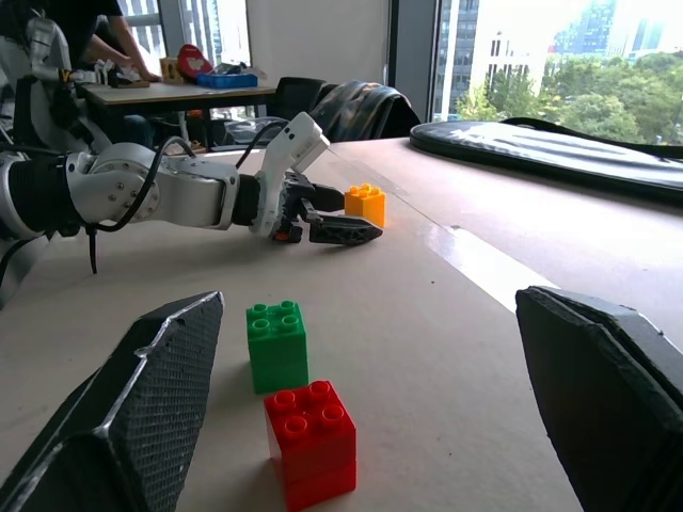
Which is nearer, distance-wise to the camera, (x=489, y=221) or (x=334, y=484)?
(x=334, y=484)

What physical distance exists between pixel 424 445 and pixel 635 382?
0.513ft

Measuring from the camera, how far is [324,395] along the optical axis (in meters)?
0.180

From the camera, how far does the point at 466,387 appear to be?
232 mm

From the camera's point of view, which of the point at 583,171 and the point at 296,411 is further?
the point at 583,171

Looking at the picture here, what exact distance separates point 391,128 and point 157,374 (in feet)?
3.594

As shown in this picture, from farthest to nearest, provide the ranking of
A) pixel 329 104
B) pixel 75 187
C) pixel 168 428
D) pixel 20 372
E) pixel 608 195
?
pixel 329 104 → pixel 608 195 → pixel 75 187 → pixel 20 372 → pixel 168 428

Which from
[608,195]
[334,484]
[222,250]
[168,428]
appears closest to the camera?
[168,428]

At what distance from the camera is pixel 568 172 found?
0.574 metres

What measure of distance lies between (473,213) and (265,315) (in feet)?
1.018

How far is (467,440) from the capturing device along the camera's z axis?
0.663ft

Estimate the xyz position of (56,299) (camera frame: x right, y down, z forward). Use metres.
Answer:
(-0.216, 0.032, 0.325)

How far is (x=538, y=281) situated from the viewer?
0.331 metres

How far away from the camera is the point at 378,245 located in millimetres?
403

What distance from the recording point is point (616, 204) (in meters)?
0.493

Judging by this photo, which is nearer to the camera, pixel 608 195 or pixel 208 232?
pixel 208 232

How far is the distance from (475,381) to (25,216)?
34.7cm

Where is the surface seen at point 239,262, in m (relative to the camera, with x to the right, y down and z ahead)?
(-0.084, 0.005, 0.375)

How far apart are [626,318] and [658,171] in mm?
609

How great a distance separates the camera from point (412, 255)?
382 mm

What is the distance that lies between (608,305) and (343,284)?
0.866ft

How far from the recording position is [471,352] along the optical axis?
0.847 ft

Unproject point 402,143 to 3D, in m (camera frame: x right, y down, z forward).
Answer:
(0.132, -0.220, 0.814)
